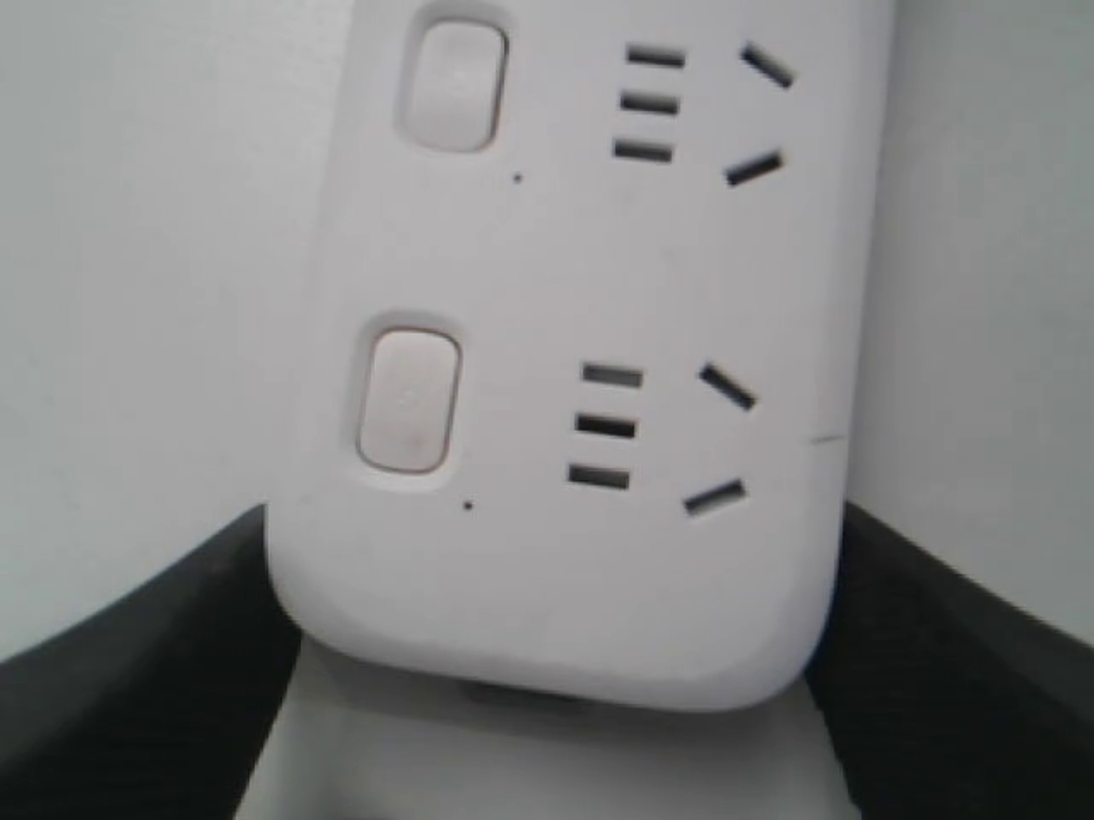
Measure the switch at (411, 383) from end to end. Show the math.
Actual span ~ 1.7 cm
Endpoints: (398, 471), (419, 331)
Span in the image = sqrt((419 - 398)**2 + (471 - 331)**2) = 142 px
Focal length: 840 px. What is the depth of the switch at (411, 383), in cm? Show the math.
Distance from the camera = focal length * actual span / span in the image = 840 * 1.7 / 142 = 10.1 cm
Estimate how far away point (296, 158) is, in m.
0.14
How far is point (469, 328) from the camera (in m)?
0.10
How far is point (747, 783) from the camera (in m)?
0.12
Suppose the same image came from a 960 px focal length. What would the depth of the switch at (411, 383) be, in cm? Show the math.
Distance from the camera = focal length * actual span / span in the image = 960 * 1.7 / 142 = 11.5 cm
